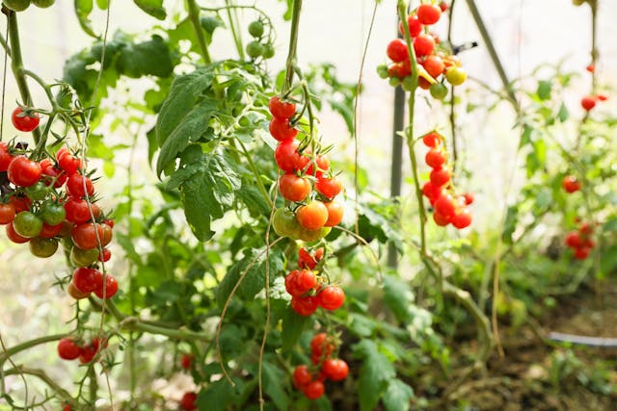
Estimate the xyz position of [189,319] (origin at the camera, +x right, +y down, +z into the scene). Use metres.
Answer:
(-0.26, 0.25, 1.26)

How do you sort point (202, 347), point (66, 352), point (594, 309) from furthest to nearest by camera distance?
1. point (594, 309)
2. point (202, 347)
3. point (66, 352)

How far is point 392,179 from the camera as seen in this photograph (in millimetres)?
1681

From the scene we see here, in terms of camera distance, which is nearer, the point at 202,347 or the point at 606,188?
the point at 202,347

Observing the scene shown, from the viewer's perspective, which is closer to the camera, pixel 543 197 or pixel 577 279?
pixel 543 197

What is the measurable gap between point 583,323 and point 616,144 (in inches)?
25.2

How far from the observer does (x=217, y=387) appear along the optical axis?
1.06m

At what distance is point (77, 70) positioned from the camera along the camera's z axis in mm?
1083

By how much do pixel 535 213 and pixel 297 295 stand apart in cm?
103

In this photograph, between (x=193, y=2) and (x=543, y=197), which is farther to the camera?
(x=543, y=197)

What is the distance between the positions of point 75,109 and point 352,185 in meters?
1.04

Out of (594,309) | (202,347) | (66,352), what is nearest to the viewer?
(66,352)

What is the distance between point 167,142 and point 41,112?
158mm

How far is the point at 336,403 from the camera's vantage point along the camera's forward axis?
1583 millimetres

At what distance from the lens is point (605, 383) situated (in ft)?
5.58

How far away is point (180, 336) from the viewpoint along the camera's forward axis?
110 centimetres

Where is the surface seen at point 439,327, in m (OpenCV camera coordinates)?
(0.45, 0.42, 2.02)

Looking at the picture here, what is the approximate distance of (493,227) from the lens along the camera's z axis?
7.50ft

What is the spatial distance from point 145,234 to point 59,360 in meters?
0.83

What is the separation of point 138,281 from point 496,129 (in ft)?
6.38

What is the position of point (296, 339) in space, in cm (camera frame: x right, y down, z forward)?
(-2, 22, 96)

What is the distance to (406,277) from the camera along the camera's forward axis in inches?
83.1

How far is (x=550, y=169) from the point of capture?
2094 millimetres
